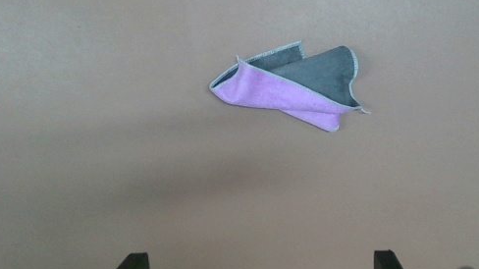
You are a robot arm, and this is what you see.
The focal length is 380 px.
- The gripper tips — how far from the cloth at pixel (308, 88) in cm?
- About 42.8cm from the cloth.
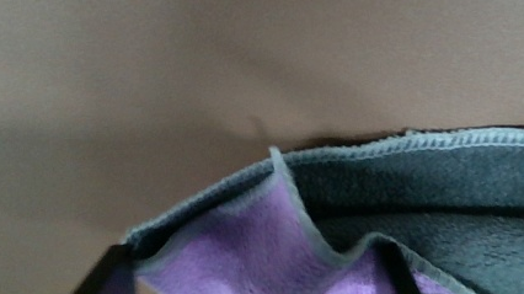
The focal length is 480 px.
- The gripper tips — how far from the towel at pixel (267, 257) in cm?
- About 2.2cm from the towel.
